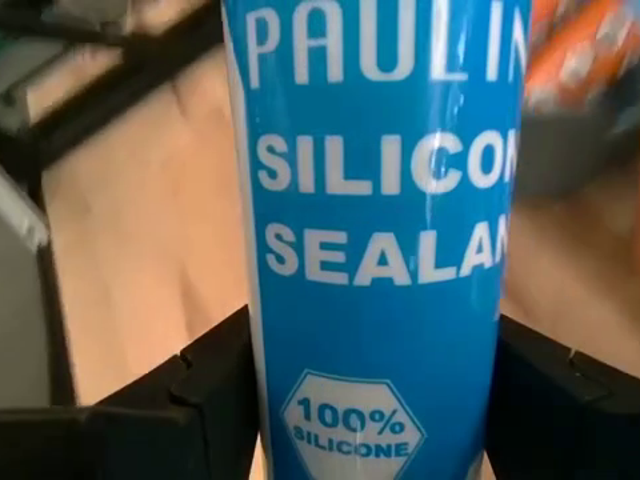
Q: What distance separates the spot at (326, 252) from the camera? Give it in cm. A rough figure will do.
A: 6 cm.
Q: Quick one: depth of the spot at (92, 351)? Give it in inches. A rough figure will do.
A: 15 in.
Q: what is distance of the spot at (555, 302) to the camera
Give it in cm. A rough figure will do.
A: 27 cm.
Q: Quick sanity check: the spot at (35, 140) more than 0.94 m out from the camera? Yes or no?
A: No.
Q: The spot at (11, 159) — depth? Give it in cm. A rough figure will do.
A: 51 cm.
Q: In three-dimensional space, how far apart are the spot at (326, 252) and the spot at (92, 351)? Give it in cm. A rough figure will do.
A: 40 cm.
